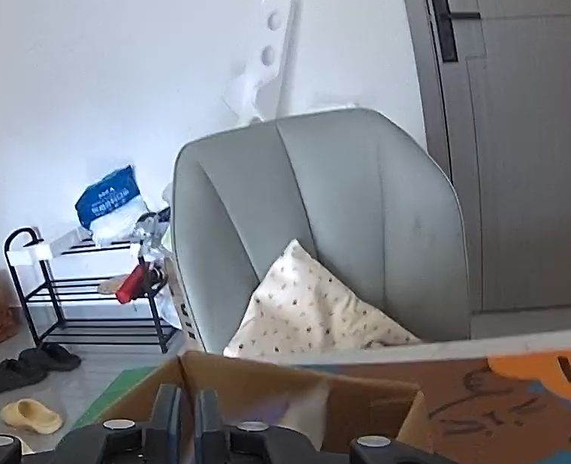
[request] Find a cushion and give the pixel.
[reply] (x=309, y=307)
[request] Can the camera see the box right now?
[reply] Yes
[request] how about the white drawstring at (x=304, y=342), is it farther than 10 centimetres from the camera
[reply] Not in the image
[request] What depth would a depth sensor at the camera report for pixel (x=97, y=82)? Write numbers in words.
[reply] One hundred ninety-one centimetres
